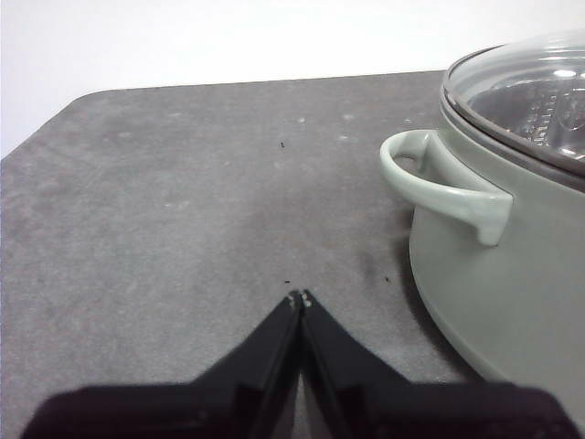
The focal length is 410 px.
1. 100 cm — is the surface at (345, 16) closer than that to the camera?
Yes.
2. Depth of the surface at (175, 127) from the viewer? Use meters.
0.573 m.
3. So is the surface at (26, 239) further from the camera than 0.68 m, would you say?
No.
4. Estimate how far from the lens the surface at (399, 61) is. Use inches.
29.4 in.
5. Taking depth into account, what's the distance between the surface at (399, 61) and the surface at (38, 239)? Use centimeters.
63.5 cm.
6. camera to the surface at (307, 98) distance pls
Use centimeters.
65.3 cm.
